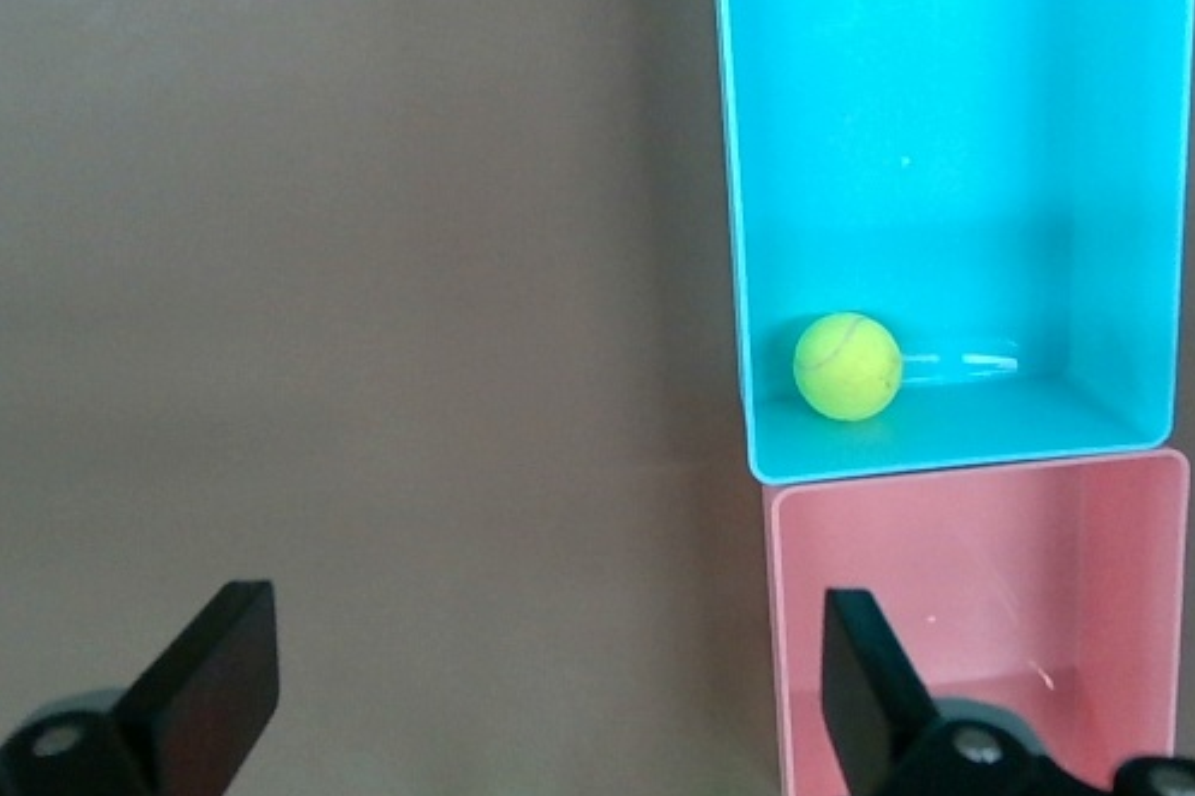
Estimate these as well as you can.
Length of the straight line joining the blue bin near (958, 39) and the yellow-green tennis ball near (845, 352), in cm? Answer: Roughly 20.3 cm.
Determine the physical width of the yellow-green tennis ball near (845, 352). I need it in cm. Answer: Roughly 6.6 cm.
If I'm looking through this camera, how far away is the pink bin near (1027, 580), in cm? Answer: Roughly 63.7 cm.
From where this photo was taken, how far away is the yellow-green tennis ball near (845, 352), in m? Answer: Roughly 0.571 m.
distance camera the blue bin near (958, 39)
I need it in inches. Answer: Roughly 22.3 in.
